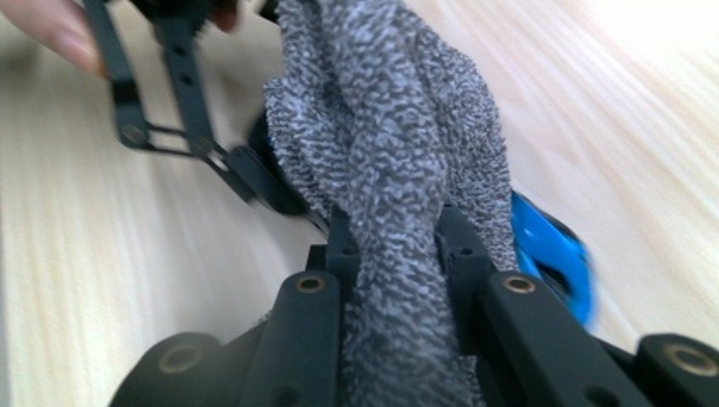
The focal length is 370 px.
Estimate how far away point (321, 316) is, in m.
0.063
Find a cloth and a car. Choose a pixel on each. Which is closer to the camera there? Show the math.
Cloth: at (399, 128), depth ≈ 8.2 cm
Car: at (546, 255), depth ≈ 11.9 cm
Compare the depths: 8.2 < 11.9
Closer to the camera: cloth
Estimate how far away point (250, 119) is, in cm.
19.6
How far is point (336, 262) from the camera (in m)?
0.077
